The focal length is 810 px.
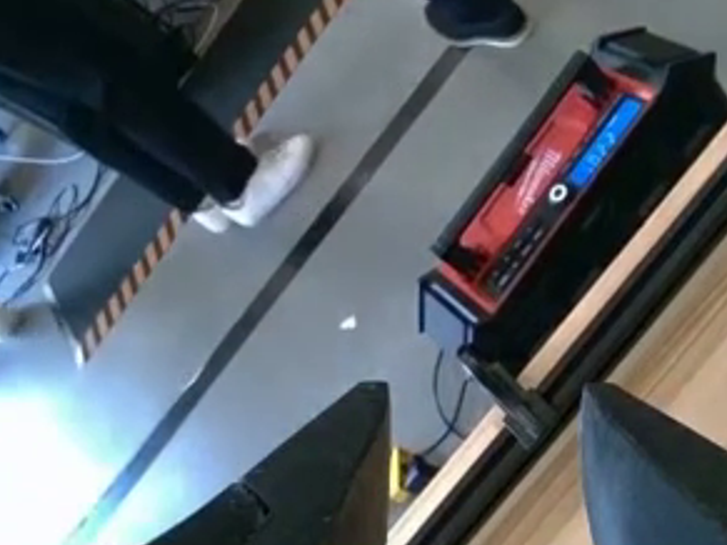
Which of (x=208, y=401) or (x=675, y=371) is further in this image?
(x=208, y=401)

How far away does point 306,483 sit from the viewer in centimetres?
7.5

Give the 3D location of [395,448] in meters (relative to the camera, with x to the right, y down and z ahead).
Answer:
(0.067, 0.348, 1.600)

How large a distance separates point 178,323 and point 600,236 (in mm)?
1518

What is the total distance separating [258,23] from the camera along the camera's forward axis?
2720 mm

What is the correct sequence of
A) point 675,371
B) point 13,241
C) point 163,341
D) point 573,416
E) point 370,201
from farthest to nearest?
1. point 13,241
2. point 163,341
3. point 370,201
4. point 573,416
5. point 675,371

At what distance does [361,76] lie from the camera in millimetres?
2234

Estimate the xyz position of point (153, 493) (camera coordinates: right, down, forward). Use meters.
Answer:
(-0.537, 0.570, 2.121)

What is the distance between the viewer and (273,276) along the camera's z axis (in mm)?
2148

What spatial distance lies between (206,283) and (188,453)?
49.4 cm

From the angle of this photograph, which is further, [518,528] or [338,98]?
[338,98]

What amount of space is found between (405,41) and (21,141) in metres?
2.091

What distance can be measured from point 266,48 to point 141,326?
0.959 metres

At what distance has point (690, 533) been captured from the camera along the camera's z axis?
7.1cm

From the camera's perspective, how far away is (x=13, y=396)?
111.21 inches

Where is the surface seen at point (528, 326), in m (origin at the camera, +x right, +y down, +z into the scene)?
(0.233, 0.076, 1.126)

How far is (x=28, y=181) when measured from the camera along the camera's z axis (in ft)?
11.333

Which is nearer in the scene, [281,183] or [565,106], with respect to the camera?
[565,106]

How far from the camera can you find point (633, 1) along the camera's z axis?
66.38 inches

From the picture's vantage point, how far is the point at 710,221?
423 mm

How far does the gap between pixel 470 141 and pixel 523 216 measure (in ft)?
2.526

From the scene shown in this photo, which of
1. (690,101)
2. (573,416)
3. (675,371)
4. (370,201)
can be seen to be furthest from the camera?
(370,201)

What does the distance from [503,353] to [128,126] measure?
1.147 metres
